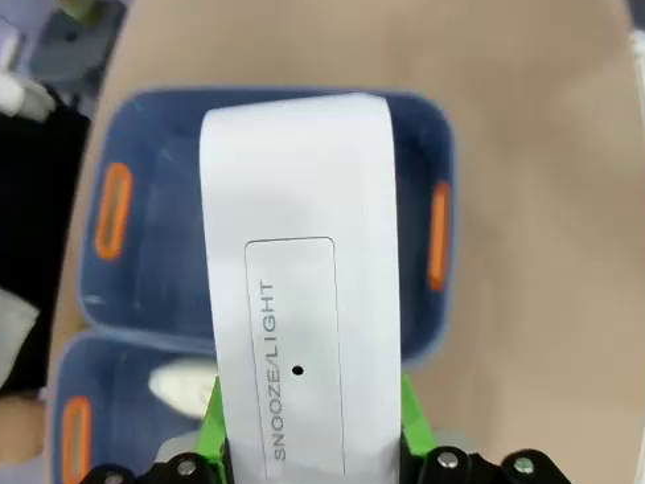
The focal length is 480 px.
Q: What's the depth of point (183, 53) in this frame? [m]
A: I'd say 0.480 m.
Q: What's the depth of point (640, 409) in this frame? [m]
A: I'd say 0.365 m.
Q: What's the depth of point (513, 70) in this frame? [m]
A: I'd say 0.447 m.
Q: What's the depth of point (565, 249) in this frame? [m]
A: I'd say 0.405 m.
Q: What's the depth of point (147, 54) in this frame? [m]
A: I'd say 0.485 m.
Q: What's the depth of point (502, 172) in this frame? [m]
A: I'd say 0.425 m.
